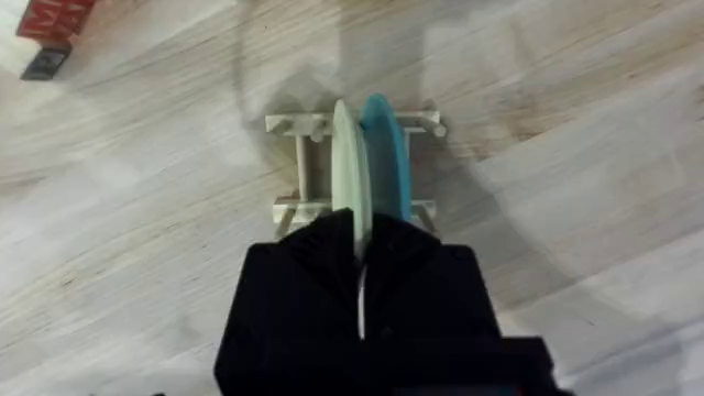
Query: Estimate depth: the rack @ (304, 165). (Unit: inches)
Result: 12
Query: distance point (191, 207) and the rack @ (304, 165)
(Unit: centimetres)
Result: 10
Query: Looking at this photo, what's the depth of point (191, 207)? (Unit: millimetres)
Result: 322
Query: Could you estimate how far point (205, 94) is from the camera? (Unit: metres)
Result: 0.30
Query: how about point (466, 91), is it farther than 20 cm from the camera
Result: yes
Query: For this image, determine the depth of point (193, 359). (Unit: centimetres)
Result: 36
